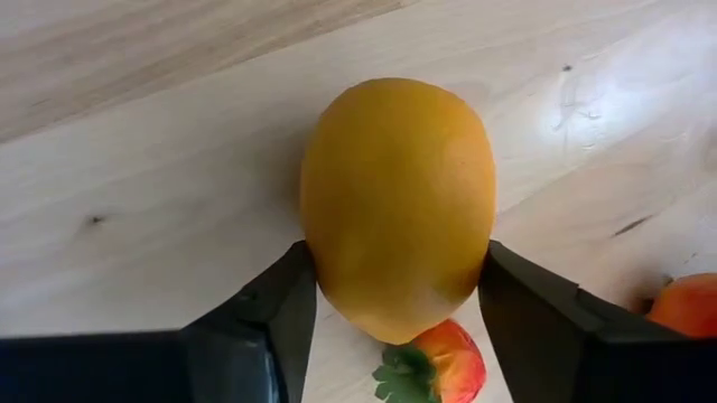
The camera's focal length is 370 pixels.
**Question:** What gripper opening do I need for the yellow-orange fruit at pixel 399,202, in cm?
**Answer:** About 5.0 cm, judging by the image.

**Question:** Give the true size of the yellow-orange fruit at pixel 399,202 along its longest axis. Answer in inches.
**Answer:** I make the yellow-orange fruit at pixel 399,202 about 2.8 in.

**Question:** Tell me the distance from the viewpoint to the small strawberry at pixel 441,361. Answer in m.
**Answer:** About 0.123 m.

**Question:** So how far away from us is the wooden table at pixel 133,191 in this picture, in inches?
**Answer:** Somewhere near 4.6 in.

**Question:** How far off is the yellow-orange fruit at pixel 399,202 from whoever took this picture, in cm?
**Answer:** 8.3 cm, roughly.

